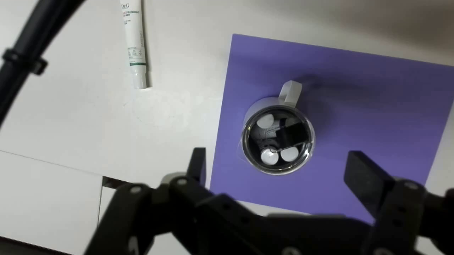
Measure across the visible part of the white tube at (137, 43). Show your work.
Actual size ≈ 2.5 cm
Opposite edges: (127, 44), (145, 43)
Size in the image = √((145 − 127)² + (44 − 43)²) = 18 px
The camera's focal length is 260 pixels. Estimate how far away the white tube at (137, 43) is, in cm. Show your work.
Depth = focal length × actual size ÷ size in the image = 260 × 2.5 ÷ 18 = 36.1 cm
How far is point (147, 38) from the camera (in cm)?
38.8
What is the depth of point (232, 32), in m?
0.377
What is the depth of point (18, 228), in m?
0.488
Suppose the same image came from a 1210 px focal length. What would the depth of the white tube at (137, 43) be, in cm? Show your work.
Depth = focal length × actual size ÷ size in the image = 1210 × 2.5 ÷ 18 = 168.1 cm
